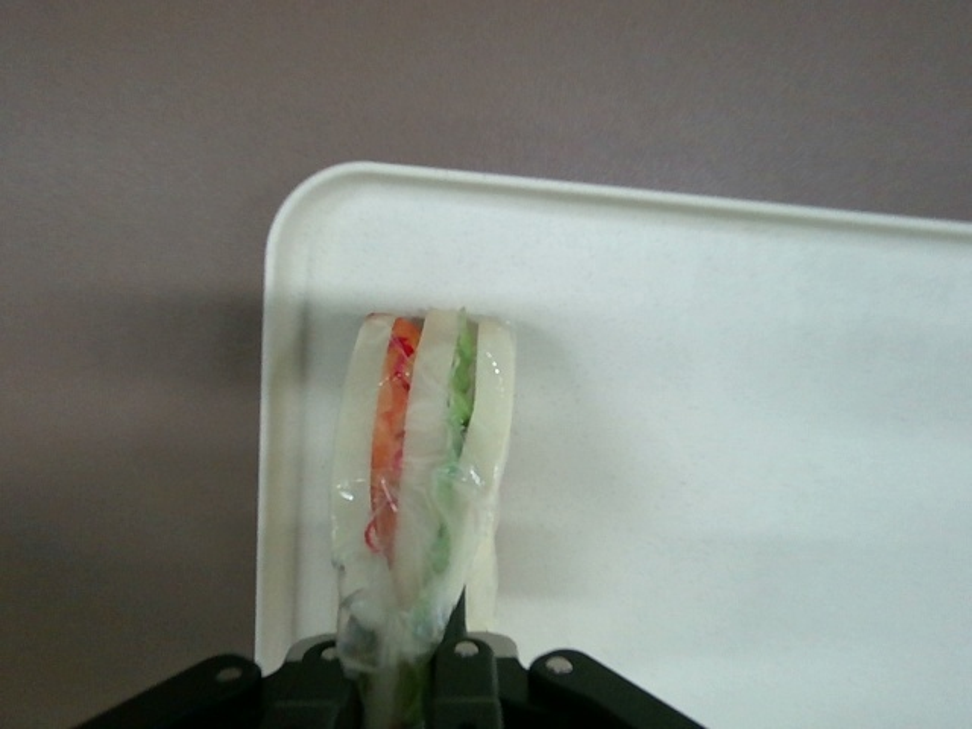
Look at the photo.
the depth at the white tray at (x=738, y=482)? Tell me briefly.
Roughly 225 mm from the viewpoint.

